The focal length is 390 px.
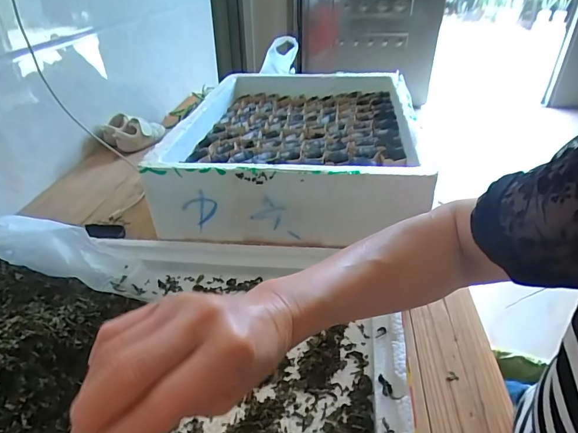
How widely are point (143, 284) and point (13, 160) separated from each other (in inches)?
17.78

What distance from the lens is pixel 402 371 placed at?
0.362 meters

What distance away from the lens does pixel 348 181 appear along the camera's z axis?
1.520 feet

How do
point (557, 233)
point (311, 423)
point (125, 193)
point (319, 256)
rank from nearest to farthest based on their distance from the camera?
point (557, 233), point (311, 423), point (319, 256), point (125, 193)

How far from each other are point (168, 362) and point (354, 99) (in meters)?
0.739

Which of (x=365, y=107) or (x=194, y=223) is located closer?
(x=194, y=223)

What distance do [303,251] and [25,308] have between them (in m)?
0.307

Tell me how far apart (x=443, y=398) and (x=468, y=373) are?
47 mm

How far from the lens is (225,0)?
1774mm

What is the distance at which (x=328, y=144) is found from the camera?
2.068 ft

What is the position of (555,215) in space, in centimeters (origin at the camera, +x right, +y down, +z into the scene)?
(17.6, -0.1, 26.0)

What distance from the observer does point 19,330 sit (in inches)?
14.00

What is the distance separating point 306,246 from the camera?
1.717 feet

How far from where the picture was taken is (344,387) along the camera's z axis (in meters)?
0.385

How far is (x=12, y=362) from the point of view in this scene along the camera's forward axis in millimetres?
338

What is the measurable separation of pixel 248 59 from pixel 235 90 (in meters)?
1.702

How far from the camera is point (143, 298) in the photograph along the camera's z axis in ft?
1.363

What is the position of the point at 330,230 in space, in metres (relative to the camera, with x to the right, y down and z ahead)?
(0.053, 0.018, 0.505)

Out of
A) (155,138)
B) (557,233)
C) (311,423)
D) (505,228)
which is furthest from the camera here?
(155,138)

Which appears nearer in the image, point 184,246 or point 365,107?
point 184,246

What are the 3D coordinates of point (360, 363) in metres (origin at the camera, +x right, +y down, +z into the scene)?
(0.073, 0.151, 0.405)
